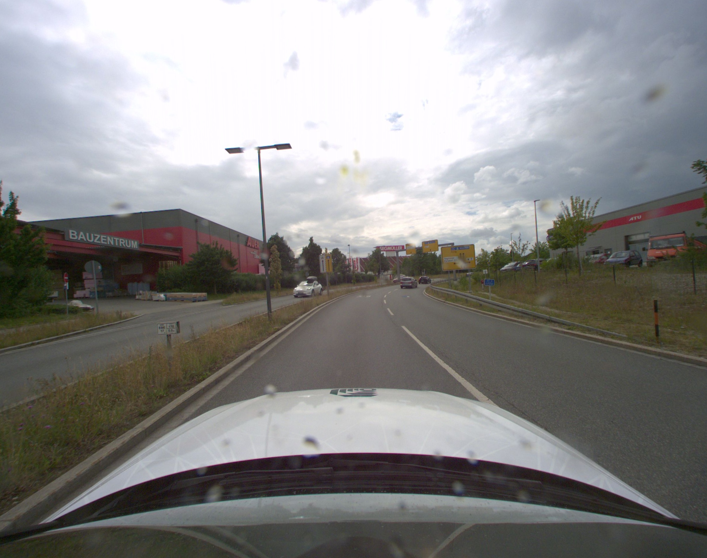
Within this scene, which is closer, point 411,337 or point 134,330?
point 411,337

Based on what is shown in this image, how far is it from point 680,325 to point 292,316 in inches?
460

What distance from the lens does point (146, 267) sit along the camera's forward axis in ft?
124

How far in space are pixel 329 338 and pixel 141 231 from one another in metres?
41.8

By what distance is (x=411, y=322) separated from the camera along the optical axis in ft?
32.9

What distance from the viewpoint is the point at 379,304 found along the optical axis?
17.6m

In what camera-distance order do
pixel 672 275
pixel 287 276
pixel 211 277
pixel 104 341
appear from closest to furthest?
pixel 104 341 < pixel 672 275 < pixel 211 277 < pixel 287 276

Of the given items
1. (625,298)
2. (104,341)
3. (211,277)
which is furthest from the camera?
(211,277)

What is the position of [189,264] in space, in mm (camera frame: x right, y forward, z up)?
(-18580, 31705, 1612)

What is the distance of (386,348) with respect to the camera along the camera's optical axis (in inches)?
252

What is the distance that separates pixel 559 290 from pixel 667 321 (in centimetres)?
774

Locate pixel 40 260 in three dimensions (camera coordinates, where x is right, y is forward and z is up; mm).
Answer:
(-16898, 15020, 995)

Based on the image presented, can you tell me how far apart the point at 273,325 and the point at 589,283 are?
16.5 m

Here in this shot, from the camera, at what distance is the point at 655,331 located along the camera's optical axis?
610 cm

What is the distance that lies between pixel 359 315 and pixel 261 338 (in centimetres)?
572

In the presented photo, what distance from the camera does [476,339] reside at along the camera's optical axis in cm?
719

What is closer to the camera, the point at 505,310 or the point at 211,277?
the point at 505,310

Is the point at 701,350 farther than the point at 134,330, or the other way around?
the point at 134,330

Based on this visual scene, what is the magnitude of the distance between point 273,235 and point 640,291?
43.6 m

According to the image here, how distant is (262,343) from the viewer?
21.1 ft

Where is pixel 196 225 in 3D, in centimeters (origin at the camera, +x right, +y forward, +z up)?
(-2304, 4114, 767)

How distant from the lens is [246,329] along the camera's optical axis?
844 cm

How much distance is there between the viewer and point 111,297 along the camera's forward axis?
34102 millimetres
